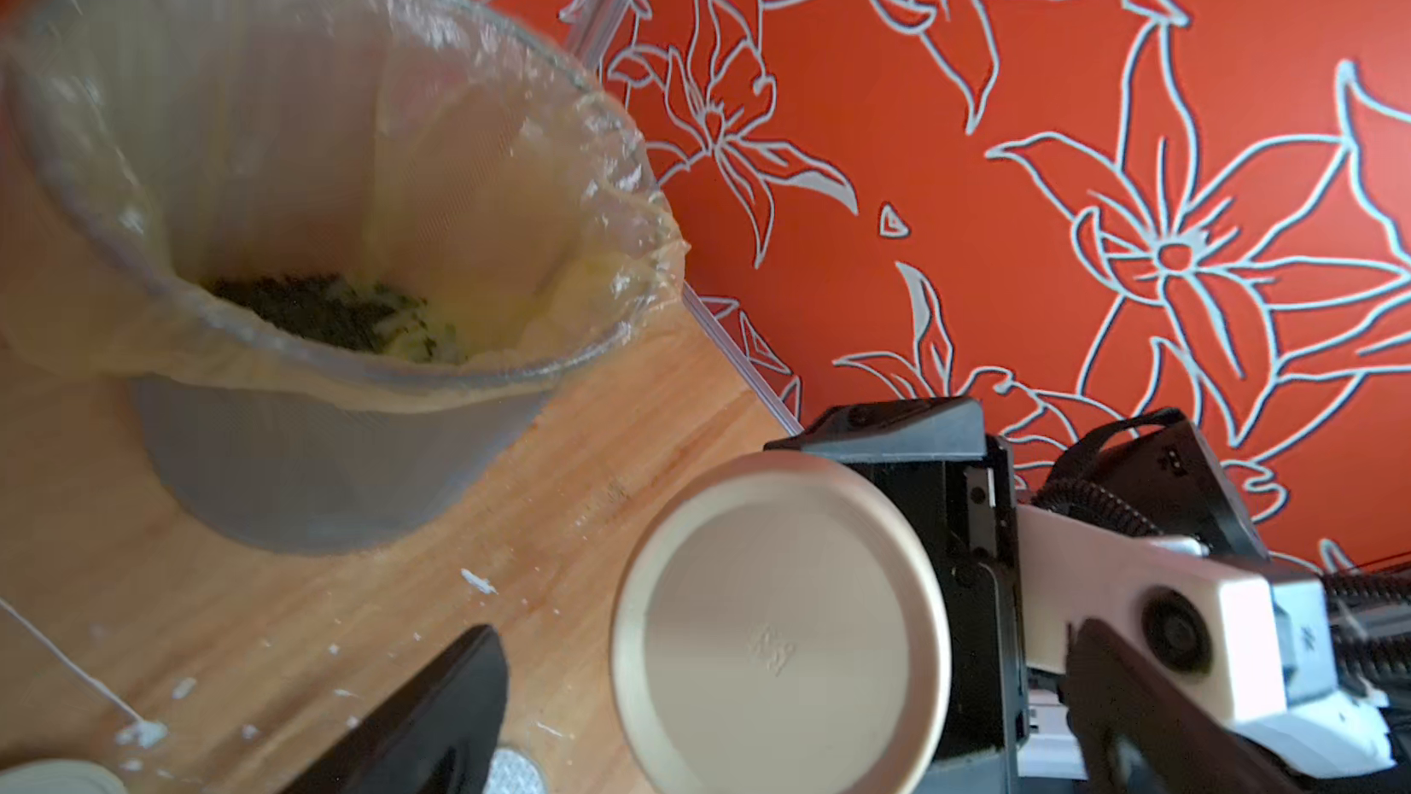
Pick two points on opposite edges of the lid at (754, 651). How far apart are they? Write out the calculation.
Physical span: about 8.0 cm
Opposite edges: (611, 651), (949, 651)
Apparent span = 949 - 611 = 338 px
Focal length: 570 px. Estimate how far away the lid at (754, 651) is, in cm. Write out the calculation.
Distance from the camera = focal length * physical span / apparent span = 570 * 8.0 / 338 = 13.5 cm
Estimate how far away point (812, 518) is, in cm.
14.2
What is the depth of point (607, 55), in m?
0.786
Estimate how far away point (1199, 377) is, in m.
0.586
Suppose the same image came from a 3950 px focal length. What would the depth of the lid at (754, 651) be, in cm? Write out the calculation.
Distance from the camera = focal length * physical span / apparent span = 3950 * 8.0 / 338 = 93.5 cm
